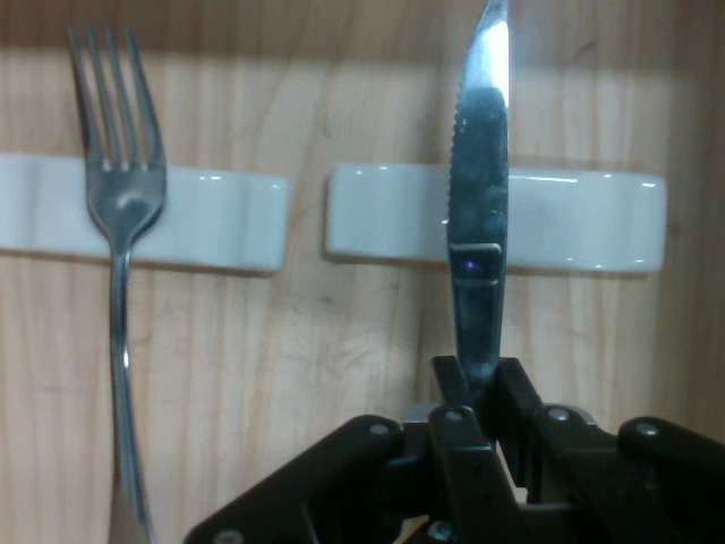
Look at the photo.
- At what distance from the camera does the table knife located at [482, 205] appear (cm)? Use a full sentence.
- From the viewpoint of this photo, the table knife located at [482, 205] is 17.6 cm away.
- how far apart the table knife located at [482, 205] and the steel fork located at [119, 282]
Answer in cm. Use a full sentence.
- The distance separating the table knife located at [482, 205] and the steel fork located at [119, 282] is roughly 14.2 cm.
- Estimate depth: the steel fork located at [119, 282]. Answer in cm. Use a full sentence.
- The steel fork located at [119, 282] sits 25.0 cm from the camera.
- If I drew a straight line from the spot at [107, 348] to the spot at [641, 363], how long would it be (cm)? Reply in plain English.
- Straight-line distance, the spot at [107, 348] to the spot at [641, 363]: 19.4 cm.
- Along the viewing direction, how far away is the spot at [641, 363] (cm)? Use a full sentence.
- The camera is separated from the spot at [641, 363] by 24.9 cm.
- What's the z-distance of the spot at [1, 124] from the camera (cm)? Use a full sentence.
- The image puts the spot at [1, 124] at a depth of 25.2 cm.
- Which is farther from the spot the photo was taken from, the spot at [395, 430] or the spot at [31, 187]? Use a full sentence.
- Depth comparison of the spot at [395, 430] and the spot at [31, 187]: the farther is the spot at [31, 187].
